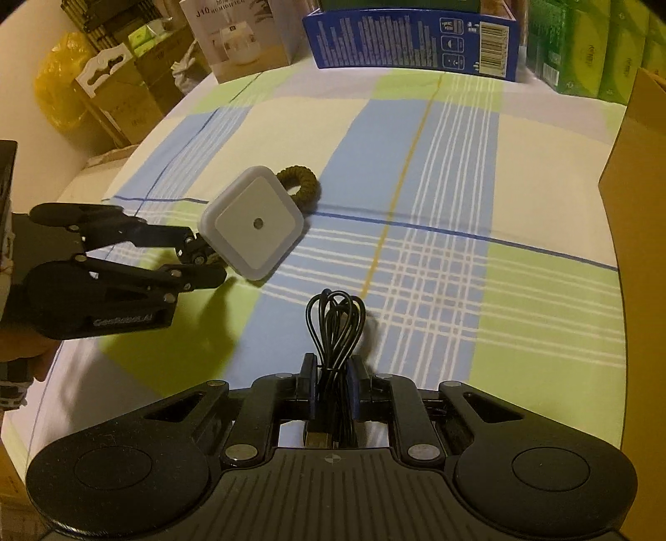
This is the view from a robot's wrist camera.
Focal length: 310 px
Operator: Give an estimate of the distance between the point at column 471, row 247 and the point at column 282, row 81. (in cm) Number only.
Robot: 36.1
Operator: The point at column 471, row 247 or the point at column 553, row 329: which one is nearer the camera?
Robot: point at column 553, row 329
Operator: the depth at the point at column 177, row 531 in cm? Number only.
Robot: 3.3
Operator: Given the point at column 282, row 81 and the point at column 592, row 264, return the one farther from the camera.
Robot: point at column 282, row 81
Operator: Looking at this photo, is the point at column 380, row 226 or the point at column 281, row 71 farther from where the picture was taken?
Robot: point at column 281, row 71
